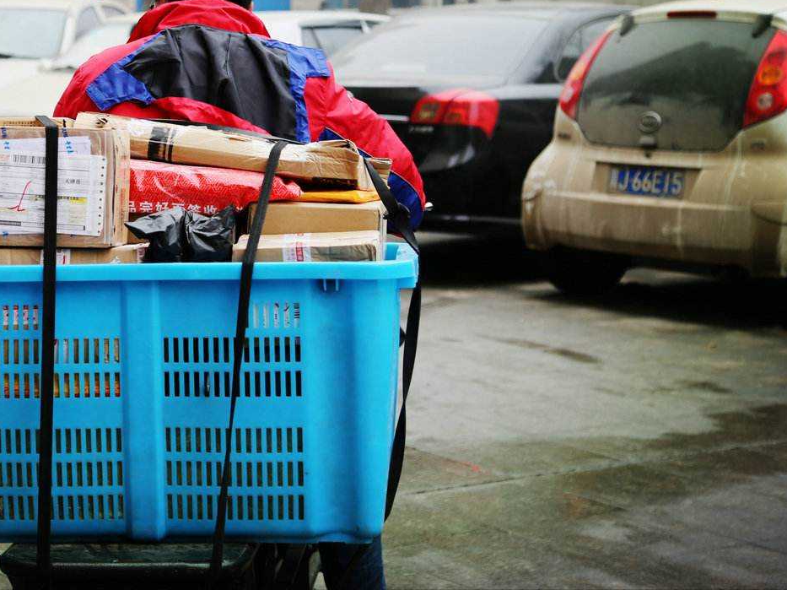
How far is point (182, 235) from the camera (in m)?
2.330
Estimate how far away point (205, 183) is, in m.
2.445
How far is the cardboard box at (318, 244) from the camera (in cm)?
227.3
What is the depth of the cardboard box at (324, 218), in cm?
237.5
